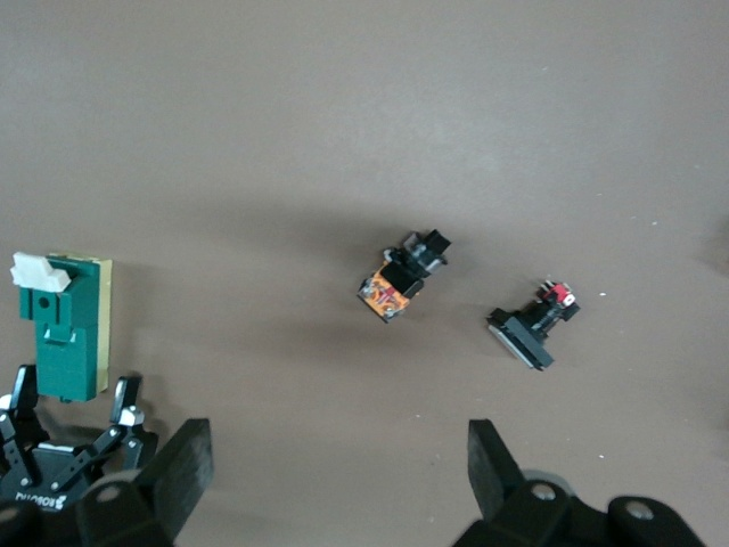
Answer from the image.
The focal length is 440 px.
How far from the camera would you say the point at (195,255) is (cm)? 36.8 cm from the camera.
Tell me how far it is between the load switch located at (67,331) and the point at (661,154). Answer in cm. It's about 48.5 cm.
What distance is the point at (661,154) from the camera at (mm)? Maybe 329 mm.
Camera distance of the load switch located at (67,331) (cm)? Maybe 35.5 cm.
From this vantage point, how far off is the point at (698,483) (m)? Close to 0.379 m.
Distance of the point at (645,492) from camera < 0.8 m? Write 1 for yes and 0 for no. 1
